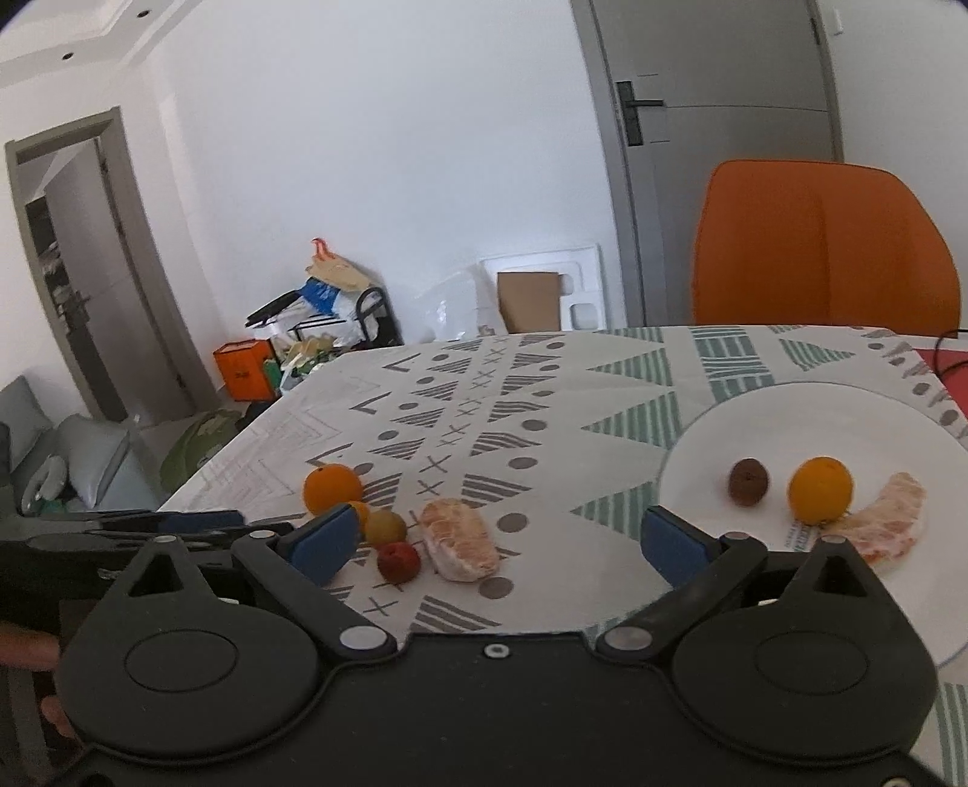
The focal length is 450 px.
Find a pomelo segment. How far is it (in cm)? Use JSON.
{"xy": [460, 539], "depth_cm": 24.5}
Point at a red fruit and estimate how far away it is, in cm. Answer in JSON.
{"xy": [398, 562], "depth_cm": 24.0}
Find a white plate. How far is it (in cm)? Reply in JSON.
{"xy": [696, 473], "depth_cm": 22.9}
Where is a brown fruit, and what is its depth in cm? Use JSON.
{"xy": [749, 482], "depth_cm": 22.0}
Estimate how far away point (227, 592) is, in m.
0.073
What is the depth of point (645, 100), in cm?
121.7
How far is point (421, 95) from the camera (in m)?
1.414
